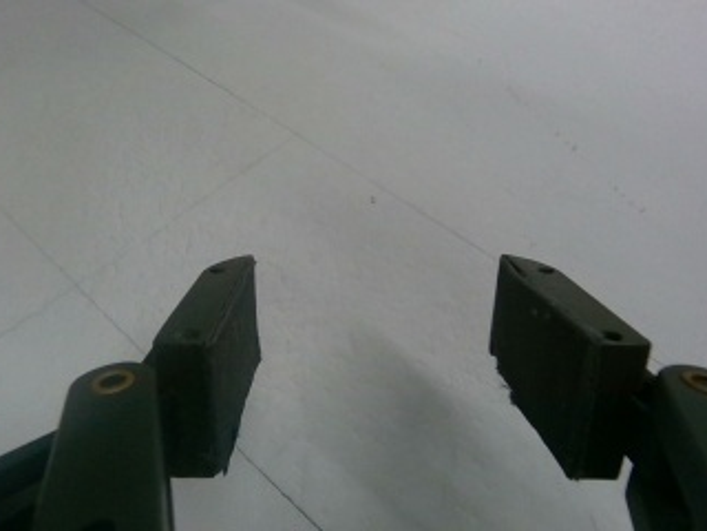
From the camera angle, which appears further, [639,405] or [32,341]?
[32,341]

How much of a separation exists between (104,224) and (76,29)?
120 mm

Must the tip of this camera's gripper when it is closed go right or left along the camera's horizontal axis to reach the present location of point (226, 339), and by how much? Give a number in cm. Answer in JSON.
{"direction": "left", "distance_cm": 2.4}

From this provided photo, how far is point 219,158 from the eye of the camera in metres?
0.171

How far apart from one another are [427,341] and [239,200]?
7.7 centimetres

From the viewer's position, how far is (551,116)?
0.204 m

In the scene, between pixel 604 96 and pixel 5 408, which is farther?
pixel 604 96

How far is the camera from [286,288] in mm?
142

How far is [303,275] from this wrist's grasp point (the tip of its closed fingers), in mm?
38

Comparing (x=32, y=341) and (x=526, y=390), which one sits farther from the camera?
(x=32, y=341)

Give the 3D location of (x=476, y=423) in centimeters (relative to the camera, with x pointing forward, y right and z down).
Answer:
(12.5, 3.1, 4.1)

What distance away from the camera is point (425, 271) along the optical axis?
0.151 meters

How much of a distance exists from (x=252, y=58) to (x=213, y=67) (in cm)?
1.8

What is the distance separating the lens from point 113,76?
192 mm

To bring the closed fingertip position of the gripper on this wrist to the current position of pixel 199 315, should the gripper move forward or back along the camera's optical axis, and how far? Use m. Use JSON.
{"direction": "back", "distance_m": 0.037}

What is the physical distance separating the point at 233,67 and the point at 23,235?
0.356ft

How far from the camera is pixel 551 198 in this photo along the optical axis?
17.5cm

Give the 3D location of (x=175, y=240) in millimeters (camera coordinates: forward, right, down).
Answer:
(148, -56, -8)

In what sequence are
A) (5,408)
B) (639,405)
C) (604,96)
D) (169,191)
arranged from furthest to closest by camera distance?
(604,96) → (169,191) → (5,408) → (639,405)

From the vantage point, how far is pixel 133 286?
13.7cm

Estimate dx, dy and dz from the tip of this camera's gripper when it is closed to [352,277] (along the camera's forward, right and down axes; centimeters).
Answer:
(3.4, -0.4, -0.3)

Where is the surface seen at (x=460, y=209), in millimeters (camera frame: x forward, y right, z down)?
(168, 37, -19)

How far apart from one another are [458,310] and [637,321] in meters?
0.055

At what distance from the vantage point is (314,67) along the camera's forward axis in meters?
0.208

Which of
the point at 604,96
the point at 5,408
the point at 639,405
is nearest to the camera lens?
the point at 639,405

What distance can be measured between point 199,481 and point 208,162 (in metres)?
0.106

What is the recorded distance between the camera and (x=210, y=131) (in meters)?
0.179
